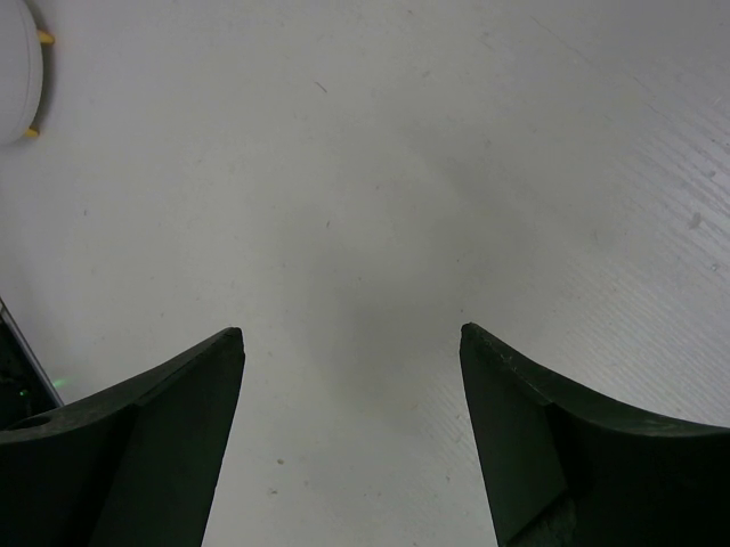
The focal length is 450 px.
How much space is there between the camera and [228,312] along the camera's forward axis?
0.326m

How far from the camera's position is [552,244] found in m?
0.213

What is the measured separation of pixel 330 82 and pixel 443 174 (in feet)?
0.296

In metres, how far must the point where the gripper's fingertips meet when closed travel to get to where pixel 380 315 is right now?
0.115

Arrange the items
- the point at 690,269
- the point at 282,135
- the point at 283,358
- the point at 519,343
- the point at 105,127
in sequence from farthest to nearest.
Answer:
the point at 105,127, the point at 283,358, the point at 282,135, the point at 519,343, the point at 690,269

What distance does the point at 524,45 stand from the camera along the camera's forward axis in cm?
20.9

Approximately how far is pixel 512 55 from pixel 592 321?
0.429 ft

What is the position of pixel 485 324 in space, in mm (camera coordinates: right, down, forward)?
(61, 24, 233)

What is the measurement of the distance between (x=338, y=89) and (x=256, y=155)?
7.3 centimetres

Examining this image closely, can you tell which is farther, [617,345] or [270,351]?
[270,351]

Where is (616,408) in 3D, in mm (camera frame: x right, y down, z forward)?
(44, 23, 79)

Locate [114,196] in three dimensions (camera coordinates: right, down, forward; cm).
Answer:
(-21.4, -6.8, 37.9)

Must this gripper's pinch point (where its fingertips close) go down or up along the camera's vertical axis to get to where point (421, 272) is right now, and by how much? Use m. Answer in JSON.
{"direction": "up", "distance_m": 0.021}

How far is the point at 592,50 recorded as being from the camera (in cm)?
19.5

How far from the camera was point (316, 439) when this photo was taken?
0.981ft

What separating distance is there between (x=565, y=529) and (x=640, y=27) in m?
0.201

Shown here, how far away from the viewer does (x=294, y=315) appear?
295 millimetres

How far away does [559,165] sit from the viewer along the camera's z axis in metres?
0.207

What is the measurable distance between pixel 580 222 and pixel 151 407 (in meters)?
0.190

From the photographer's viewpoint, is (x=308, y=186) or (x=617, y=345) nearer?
(x=617, y=345)

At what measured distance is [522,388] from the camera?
91 millimetres

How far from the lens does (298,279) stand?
0.953 feet

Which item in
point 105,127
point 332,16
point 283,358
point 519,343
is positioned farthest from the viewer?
point 105,127

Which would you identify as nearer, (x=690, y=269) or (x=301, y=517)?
(x=690, y=269)

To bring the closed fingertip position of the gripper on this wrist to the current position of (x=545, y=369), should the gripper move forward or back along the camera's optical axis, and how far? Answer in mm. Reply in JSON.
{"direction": "back", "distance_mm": 47}

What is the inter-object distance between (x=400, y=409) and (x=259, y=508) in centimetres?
15.6

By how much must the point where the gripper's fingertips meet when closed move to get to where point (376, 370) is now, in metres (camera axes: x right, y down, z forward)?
(0.011, 0.037, 0.120)
